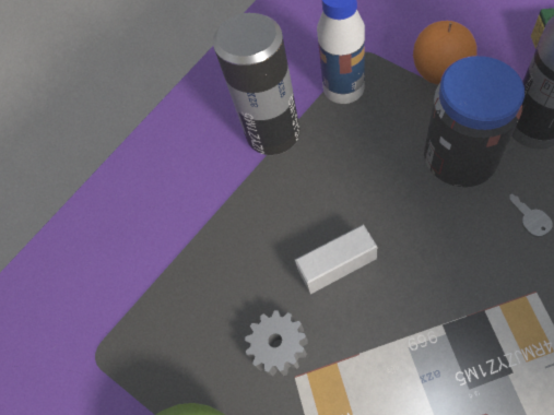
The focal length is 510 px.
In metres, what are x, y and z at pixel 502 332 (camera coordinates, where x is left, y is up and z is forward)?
(-0.181, -0.101, 0.393)

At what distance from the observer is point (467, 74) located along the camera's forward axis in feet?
1.256

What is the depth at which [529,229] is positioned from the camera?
423 mm

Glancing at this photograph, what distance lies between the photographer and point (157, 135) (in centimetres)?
53.2

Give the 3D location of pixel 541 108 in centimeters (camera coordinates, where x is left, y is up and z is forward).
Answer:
(-22.9, 8.6, 41.4)

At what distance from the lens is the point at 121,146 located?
0.532 m

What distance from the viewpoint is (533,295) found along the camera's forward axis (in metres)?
0.401

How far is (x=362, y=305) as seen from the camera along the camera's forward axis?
0.422 m

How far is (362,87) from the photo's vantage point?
51.0cm

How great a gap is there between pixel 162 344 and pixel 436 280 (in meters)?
0.230

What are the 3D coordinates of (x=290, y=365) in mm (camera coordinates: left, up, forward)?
(-11, -122, 404)

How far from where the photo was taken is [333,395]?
394mm

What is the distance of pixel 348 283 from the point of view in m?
0.432
